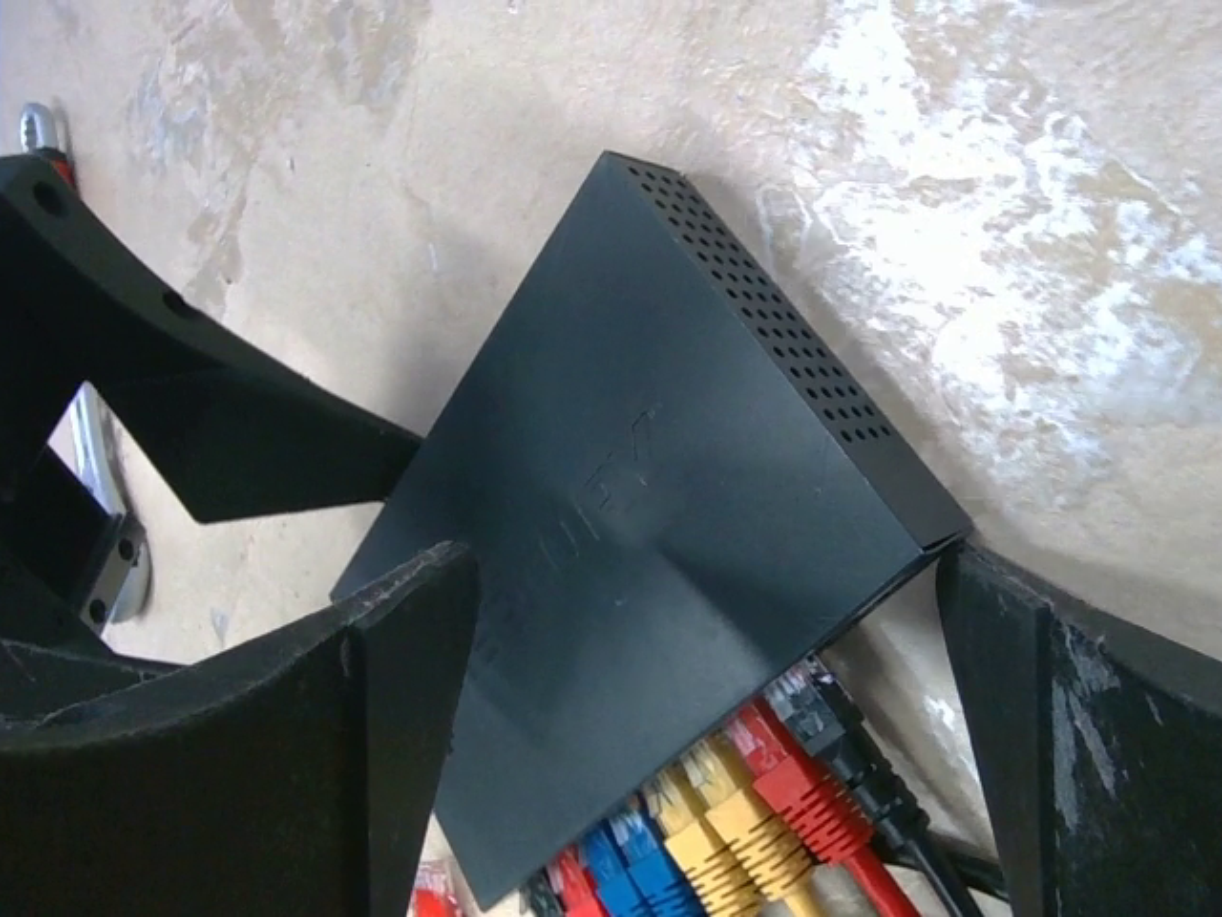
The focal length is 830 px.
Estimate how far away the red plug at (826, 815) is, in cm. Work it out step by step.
Real span ≈ 1.2 cm
Edge pixels: (802, 837), (848, 796)
Apparent span = √((848 - 802)² + (837 - 796)²) = 62 px
Distance from the camera = focal length · real span / apparent span = 830 · 1.2 / 62 = 16.1 cm
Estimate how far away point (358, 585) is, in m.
0.231
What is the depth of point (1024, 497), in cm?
14.4
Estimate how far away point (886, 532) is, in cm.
13.2
